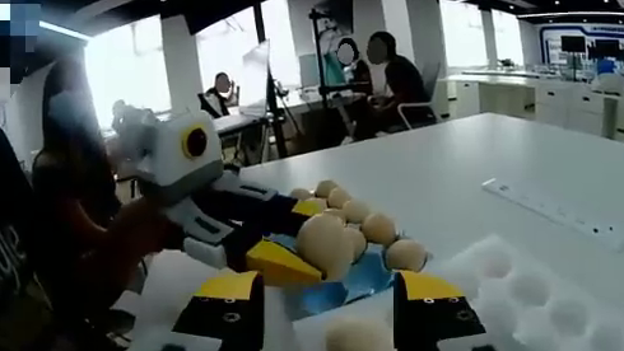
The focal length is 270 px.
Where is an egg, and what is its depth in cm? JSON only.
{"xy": [378, 228], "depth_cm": 29.8}
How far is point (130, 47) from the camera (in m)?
3.554
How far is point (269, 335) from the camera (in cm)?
21.6
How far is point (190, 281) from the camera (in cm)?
29.8
